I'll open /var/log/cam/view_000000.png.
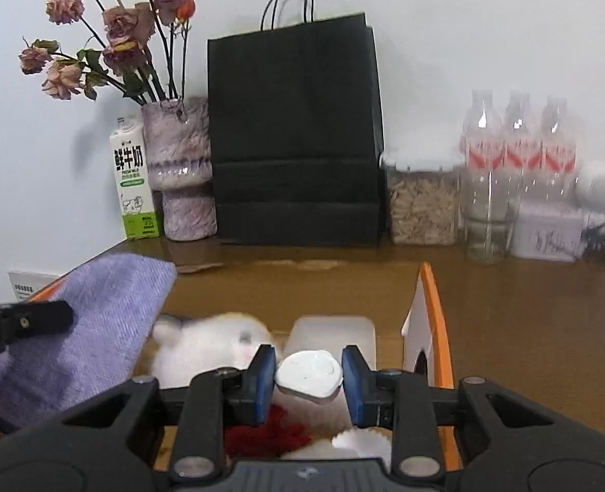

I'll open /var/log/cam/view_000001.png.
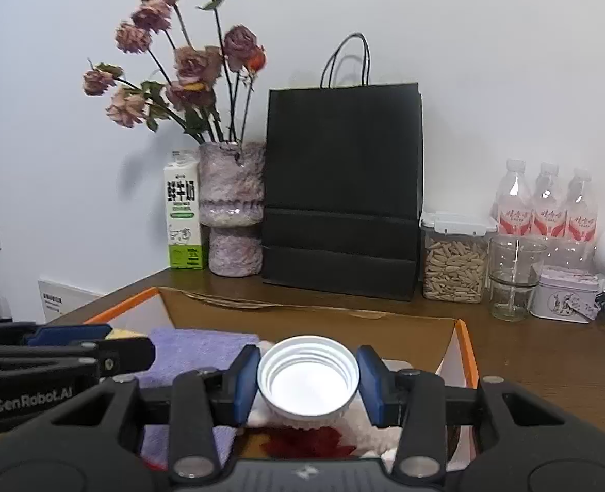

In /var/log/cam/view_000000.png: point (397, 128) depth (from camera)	59 cm
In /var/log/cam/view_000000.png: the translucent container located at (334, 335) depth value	26 cm
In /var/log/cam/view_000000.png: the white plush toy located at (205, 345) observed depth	17 cm
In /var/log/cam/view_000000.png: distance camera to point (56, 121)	79 cm
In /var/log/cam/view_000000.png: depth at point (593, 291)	35 cm
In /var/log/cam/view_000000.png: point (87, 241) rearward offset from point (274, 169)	33 cm
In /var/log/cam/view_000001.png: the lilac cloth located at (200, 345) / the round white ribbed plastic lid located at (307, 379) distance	17 cm
